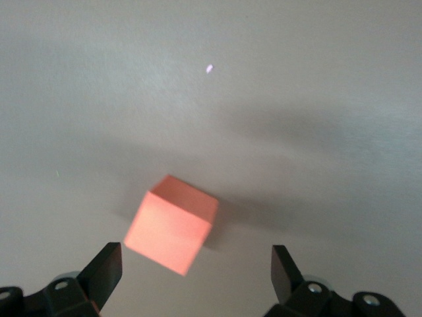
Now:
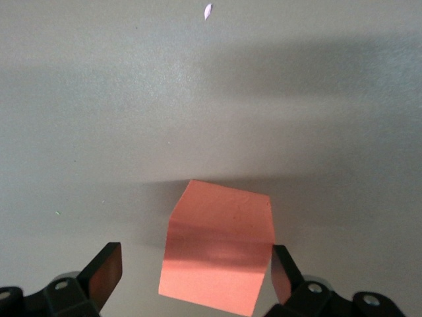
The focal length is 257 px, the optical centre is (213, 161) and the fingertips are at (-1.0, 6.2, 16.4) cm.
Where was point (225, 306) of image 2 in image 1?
[169, 264]
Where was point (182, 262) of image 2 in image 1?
[147, 225]
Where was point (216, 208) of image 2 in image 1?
[180, 196]
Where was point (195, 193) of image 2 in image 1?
[168, 183]
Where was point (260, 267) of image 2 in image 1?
[198, 241]
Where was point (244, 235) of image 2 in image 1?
[193, 216]
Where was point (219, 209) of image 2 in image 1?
[182, 197]
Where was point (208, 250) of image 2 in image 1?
[167, 221]
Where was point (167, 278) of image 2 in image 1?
[133, 234]
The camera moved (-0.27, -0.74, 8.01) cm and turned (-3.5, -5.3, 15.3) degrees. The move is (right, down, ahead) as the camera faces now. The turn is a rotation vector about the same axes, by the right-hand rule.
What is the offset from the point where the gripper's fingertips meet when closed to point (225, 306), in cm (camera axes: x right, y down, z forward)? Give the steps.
Same point in image 1: (169, 264)
Lens distortion: small
Corrected for the turn = (169, 264) rotated by (3.5, 5.3, -15.3) degrees = (219, 250)
Disparity in y = 250 - 306 = -56 px
Pixels from centre = 250 - 161 = 89 px
Depth = (focal length * move down - pixels from centre * move ahead) / disparity = (257 * (-0.74) - 89 * 8.01) / (-56) = (-190.18 - 712.89) / (-56) = -903.07 / (-56) = 16.1 cm
Right of the camera = (x - centre x) * depth / focal length = (225 - 213) * 16.1 / 257 = 0.8 cm
Down from the camera = (y - centre y) * depth / focal length = (306 - 161) * 16.1 / 257 = 9.1 cm
From the fingertips = (right, down, depth) - fingertips = (0.8, 9.1, 16.1) - (-1.0, 6.2, 16.4) = (1.8, 2.9, -0.3) cm
Between the fingers? no
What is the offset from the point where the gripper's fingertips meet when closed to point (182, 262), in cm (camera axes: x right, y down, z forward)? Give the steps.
Same point in image 1: (147, 225)
Lens distortion: small
Corrected for the turn = (147, 225) rotated by (3.5, 5.3, -15.3) degrees = (189, 219)
Disparity in y = 219 - 262 = -43 px
Pixels from centre = 219 - 161 = 58 px
Depth = (focal length * move down - pixels from centre * move ahead) / disparity = (257 * (-0.74) - 58 * 8.01) / (-43) = (-190.18 - 464.58) / (-43) = -654.76 / (-43) = 15.2 cm
Right of the camera = (x - centre x) * depth / focal length = (182 - 213) * 15.2 / 257 = -1.8 cm
Down from the camera = (y - centre y) * depth / focal length = (262 - 161) * 15.2 / 257 = 6.0 cm
From the fingertips = (right, down, depth) - fingertips = (-1.8, 6.0, 15.2) - (-1.0, 6.2, 16.4) = (-0.8, -0.2, -1.2) cm
Between the fingers? yes
